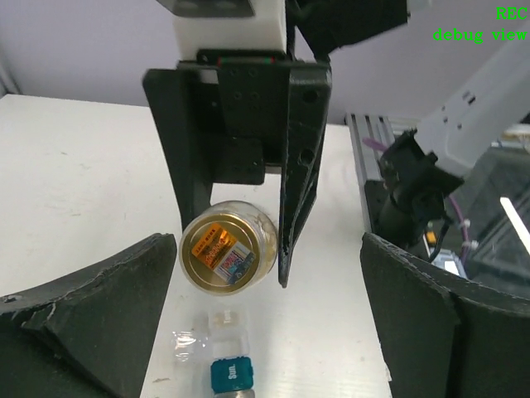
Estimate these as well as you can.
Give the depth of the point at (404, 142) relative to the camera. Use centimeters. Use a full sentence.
The picture puts the point at (404, 142) at a depth of 38.2 cm.
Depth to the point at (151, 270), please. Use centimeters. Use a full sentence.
Measured from the camera, the point at (151, 270) is 12.2 cm away.
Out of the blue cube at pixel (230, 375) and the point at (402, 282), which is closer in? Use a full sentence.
Comparing the blue cube at pixel (230, 375) and the point at (402, 282), the smaller distance from the camera belongs to the point at (402, 282).
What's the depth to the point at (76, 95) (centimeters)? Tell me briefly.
The camera depth at the point at (76, 95) is 69.3 cm.
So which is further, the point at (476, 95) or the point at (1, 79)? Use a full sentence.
Comparing the point at (1, 79) and the point at (476, 95), the more distant object is the point at (1, 79).
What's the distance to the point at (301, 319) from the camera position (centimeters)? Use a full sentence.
Along the camera's viewing axis, the point at (301, 319) is 37.3 cm out.
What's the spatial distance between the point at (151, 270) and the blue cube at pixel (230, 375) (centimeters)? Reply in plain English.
Straight-line distance, the point at (151, 270) to the blue cube at pixel (230, 375): 23.2 cm.
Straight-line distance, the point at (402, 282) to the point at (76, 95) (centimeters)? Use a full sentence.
The point at (402, 282) and the point at (76, 95) sit about 78.6 cm from each other.
